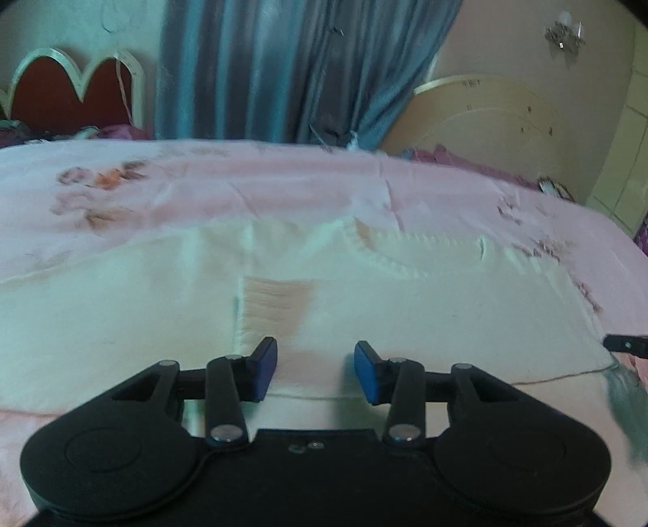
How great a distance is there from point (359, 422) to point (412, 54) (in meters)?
1.581

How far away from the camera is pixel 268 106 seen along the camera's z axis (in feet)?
4.148

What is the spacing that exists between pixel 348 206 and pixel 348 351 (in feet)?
0.584

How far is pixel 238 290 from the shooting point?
19.0 cm

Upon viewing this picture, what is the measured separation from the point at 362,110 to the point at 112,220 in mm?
1410

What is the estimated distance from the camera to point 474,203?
392mm

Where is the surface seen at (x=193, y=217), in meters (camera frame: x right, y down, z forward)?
(-0.108, -0.051, 0.245)

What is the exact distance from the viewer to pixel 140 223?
8.96 inches

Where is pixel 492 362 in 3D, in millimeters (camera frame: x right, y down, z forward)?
(120, 59, 175)

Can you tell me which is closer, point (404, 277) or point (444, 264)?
point (404, 277)

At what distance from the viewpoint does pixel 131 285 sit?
0.180 m

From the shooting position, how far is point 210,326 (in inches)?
6.51

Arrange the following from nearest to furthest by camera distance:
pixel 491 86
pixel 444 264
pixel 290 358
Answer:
pixel 290 358 < pixel 444 264 < pixel 491 86

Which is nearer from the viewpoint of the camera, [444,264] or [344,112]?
[444,264]

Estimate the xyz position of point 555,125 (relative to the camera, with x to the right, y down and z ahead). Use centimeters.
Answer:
(162.7, -101.5, 136.9)

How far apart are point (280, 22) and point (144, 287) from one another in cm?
139.3

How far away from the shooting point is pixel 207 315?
171mm

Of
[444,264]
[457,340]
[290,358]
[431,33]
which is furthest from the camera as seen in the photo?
[431,33]

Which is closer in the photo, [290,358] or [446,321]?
[290,358]

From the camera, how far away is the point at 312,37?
1044 millimetres

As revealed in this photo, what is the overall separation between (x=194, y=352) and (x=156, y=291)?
0.192 feet

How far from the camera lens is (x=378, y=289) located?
213 millimetres

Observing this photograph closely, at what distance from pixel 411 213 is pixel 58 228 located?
367 millimetres
